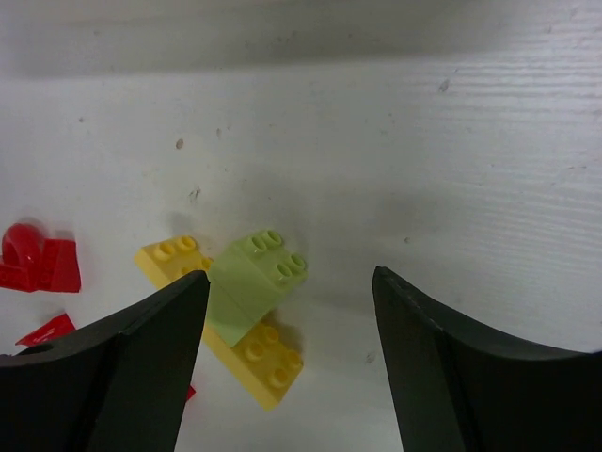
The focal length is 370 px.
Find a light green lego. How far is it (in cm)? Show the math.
Pixel: (256, 272)
Edge pixels: (225, 250), (279, 303)
Size in pixels = sqrt((279 - 225)**2 + (303 - 250)**2) = 76 px
True size ~ 3.2 cm
Distance from the camera = focal length * true size / size in pixels = 370 * 3.2 / 76 = 15.6 cm
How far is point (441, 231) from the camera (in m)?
0.16
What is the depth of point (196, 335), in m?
0.14
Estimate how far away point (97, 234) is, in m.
0.22
